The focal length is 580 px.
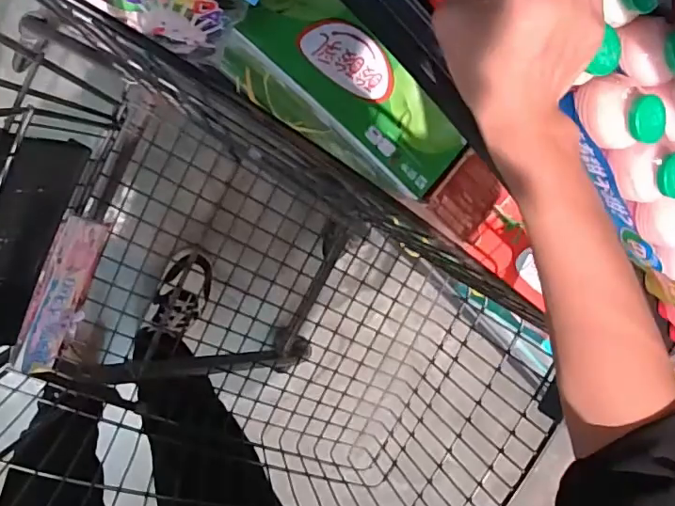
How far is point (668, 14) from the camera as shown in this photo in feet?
1.144

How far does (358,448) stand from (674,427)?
55.8 centimetres

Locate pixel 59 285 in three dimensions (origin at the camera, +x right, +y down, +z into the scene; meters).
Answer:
(-0.289, 0.031, 0.555)

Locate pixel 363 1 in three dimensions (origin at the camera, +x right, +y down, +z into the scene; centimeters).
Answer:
(2.0, -18.2, 39.1)

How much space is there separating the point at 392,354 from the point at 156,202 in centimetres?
36.0

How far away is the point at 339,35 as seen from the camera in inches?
23.38

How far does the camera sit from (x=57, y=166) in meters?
0.473

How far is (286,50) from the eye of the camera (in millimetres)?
587

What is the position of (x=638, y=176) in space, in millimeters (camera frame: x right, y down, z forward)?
(212, -57, 367)

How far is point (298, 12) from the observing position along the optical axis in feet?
1.880

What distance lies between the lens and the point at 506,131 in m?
0.298

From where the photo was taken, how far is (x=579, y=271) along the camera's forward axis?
0.289 m

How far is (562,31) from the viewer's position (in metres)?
0.268

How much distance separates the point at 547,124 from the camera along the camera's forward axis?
29.5cm
